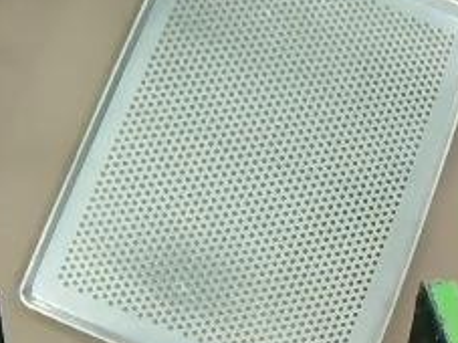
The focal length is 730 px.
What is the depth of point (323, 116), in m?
0.65
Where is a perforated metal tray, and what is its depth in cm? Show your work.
Position in the image: (235, 226)
Endpoints: (103, 96), (420, 227)
Size in the image = √((420 - 103)² + (227 - 96)²) = 343 px
Actual size ≈ 30.7 cm
Distance = focal length × actual size / size in the image = 730 × 30.7 / 343 = 65.3 cm
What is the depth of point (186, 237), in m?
0.62
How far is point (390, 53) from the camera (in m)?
0.67
